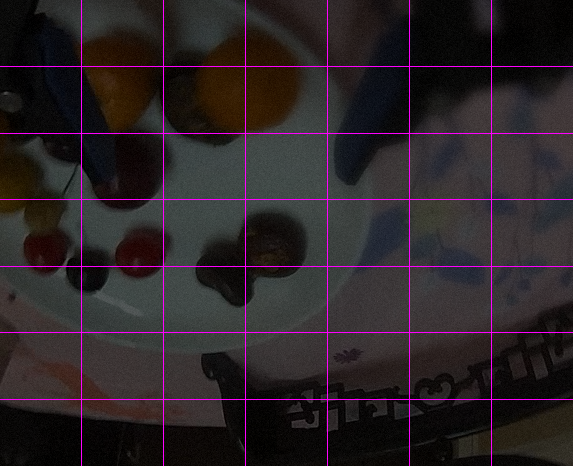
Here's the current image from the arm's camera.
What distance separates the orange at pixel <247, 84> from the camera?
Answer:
about 0.13 m
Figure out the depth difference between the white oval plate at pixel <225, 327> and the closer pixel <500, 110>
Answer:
about 0.08 m
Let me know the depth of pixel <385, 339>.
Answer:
about 0.32 m
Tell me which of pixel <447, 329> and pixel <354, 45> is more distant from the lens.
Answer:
pixel <447, 329>
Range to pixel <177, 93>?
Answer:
about 0.15 m
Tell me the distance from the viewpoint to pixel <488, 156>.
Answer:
about 0.20 m
